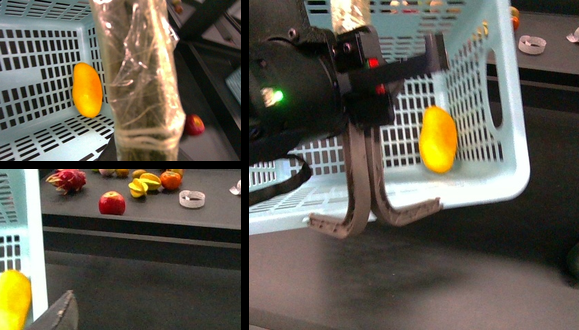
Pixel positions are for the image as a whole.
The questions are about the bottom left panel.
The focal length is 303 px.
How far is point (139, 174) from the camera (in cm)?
135.6
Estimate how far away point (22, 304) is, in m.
0.46
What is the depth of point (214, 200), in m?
1.20
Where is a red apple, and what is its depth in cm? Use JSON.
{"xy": [112, 203], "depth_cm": 105.5}
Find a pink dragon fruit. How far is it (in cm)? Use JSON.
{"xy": [67, 180], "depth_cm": 123.3}
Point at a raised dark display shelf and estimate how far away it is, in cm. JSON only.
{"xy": [215, 208], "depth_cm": 114.1}
